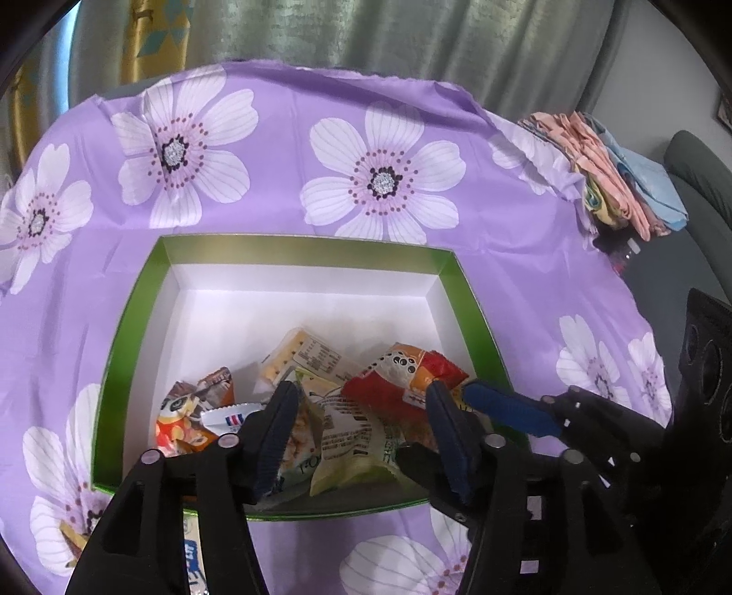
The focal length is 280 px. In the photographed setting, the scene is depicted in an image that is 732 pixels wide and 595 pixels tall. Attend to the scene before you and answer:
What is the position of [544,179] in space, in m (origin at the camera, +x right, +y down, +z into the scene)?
(0.308, -0.227, 0.370)

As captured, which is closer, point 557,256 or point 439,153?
point 439,153

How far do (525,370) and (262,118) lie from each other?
43.9 centimetres

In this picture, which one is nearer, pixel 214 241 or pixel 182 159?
pixel 214 241

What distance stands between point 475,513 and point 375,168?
39.3 cm

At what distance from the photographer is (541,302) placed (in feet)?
1.16

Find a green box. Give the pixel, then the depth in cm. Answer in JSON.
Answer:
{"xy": [298, 247], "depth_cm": 22.5}

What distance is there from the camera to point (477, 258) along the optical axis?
0.36m

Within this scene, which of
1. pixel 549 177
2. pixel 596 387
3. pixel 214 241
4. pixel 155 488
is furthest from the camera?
pixel 549 177

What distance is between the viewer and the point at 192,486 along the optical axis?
0.197 ft

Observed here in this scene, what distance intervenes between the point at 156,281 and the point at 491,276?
38.0 cm

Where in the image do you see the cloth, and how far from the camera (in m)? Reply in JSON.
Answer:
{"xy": [320, 92], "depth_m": 0.282}

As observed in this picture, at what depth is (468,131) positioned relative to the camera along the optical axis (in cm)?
34.7

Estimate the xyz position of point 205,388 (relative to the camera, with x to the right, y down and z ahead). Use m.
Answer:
(-0.094, 0.045, 0.145)

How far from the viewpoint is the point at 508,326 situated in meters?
0.30

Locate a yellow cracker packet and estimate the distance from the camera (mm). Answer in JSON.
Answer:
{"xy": [307, 353], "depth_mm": 216}

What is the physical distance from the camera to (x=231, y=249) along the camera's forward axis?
0.21 meters

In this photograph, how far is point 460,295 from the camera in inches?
9.46

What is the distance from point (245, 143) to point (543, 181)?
46.6cm

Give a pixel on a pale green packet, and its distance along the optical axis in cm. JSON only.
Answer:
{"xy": [352, 440], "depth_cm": 13.9}

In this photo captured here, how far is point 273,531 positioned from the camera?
142mm
